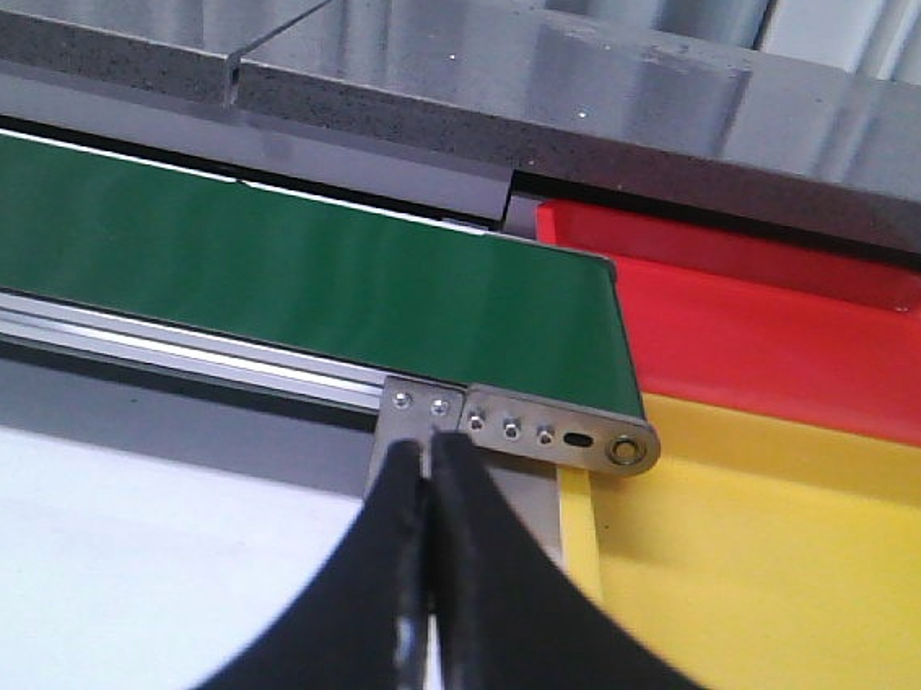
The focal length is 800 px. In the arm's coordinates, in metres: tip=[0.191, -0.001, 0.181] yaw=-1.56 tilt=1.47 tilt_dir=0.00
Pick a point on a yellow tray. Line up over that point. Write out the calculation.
Yellow tray: at (770, 562)
Spot straight below the gripper: below the image
Error right in the image: about 0.178 m
Error up in the image: about 0.178 m
Image right, in the arm's axes = (cos(yaw), sin(yaw)) = (cos(-1.56), sin(-1.56)) = (0.011, -1.000)
Image up, in the arm's axes = (-sin(yaw), cos(yaw)) = (1.000, 0.011)
Move = error right * image right + error up * image up = 0.178 * (0.011, -1.000) + 0.178 * (1.000, 0.011) = (0.180, -0.176) m
New position = tip + move = (0.191, -0.001) + (0.180, -0.176) = (0.371, -0.177) m
Length of the move = sqrt(0.180^2 + (-0.176)^2) = 0.252 m
Already lined up (within 0.02 m)? 0.252 >= 0.02, so no
